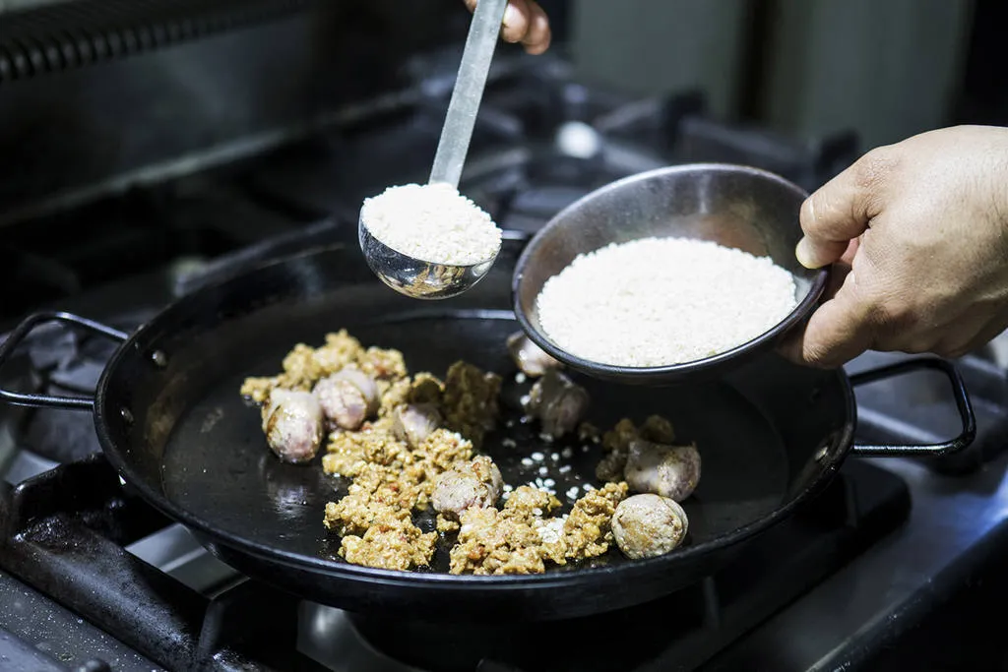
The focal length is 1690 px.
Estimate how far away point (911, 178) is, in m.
0.682
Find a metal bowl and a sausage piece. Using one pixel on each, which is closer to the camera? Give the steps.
Metal bowl: pixel (672, 214), depth ~ 80.7 cm
Sausage piece: pixel (648, 526), depth ~ 68.2 cm
Comparison: 68.2 < 80.7
Closer to the camera: sausage piece
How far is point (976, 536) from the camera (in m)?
0.751
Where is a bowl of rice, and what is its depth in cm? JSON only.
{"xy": [669, 275], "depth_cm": 78.1}
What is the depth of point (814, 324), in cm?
70.9
